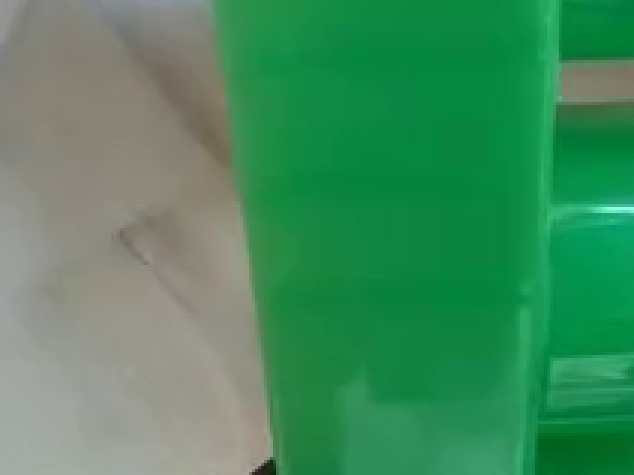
Compute the norm of the vector from point <509, 347> to point <350, 142>. [centimetres] A rough figure will do. Just the number.
2
Range to the long green brick at <473, 299> (centimetres)? A rough figure will do. Just the number.
6
Judging by depth only, is point <154, 398> nearer to the viewer than point <509, 347>?
No.
What's the distance from my viewpoint to point <443, 365> (centimetres)? A rough figure will do. Just the number.
7
Which has the larger depth value, point <190, 115> or point <620, 314>?
point <190, 115>
